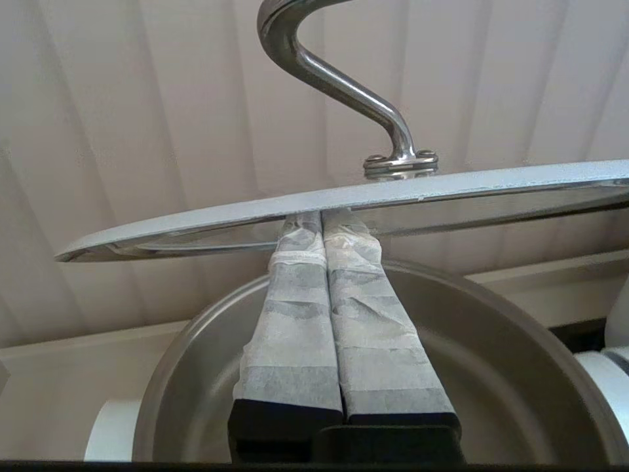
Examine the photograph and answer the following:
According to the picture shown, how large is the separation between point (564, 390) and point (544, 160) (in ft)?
0.881

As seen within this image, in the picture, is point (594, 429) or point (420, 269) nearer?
point (594, 429)

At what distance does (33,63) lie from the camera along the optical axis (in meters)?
0.332

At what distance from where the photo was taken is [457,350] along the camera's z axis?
420 millimetres

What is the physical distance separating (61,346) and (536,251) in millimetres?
586

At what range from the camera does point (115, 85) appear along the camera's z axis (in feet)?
1.165

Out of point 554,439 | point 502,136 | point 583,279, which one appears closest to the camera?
point 554,439

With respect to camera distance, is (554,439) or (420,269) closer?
(554,439)

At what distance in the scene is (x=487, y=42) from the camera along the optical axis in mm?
404

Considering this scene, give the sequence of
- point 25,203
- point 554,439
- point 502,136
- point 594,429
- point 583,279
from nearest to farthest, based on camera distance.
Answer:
point 594,429, point 554,439, point 25,203, point 502,136, point 583,279

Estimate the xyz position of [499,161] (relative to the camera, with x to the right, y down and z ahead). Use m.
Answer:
(0.201, -0.081, 0.481)

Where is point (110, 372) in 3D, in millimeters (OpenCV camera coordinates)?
(-223, 150, 451)

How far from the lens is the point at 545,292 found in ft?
1.768

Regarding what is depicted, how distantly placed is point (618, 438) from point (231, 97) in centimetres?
38.3

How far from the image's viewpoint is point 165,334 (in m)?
0.477

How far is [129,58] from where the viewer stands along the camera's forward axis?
346mm

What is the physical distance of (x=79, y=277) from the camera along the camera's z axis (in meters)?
0.453

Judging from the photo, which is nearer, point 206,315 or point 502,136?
point 206,315

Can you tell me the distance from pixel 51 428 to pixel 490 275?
1.704 feet

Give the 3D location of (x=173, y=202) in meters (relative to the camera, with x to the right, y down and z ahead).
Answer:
(-0.145, -0.034, 0.431)

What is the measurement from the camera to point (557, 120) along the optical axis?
0.467 metres

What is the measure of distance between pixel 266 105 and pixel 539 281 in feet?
1.299

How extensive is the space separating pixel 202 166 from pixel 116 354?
0.237 meters
